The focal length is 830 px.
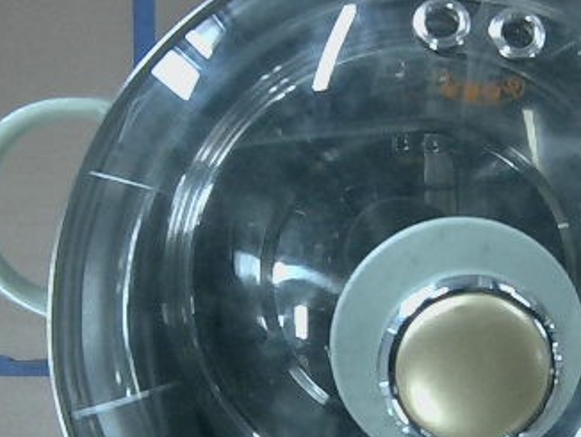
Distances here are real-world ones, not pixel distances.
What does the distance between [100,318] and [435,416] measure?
0.383 ft

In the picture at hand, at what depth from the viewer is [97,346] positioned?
265 mm

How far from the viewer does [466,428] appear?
0.643 feet

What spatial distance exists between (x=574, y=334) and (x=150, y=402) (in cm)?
14.0

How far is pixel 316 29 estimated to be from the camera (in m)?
0.26

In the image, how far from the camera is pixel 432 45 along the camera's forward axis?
265 millimetres

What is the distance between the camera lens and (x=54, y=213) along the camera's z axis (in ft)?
1.31

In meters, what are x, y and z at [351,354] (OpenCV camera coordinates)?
(0.016, 0.036, 0.218)

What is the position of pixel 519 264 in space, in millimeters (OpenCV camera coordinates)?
(59, 12, 211)

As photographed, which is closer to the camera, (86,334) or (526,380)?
(526,380)

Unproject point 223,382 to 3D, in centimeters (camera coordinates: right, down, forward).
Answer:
(-2.4, 6.0, 30.7)

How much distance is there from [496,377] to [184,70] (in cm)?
12.9

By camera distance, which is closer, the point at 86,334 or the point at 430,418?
the point at 430,418

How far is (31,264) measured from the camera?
15.87 inches

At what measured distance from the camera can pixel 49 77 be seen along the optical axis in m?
0.39

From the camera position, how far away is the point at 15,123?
269 mm

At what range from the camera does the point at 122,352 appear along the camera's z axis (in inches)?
10.64

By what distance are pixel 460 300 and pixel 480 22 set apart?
105 mm

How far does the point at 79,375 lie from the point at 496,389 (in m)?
0.13

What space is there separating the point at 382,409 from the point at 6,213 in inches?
9.72
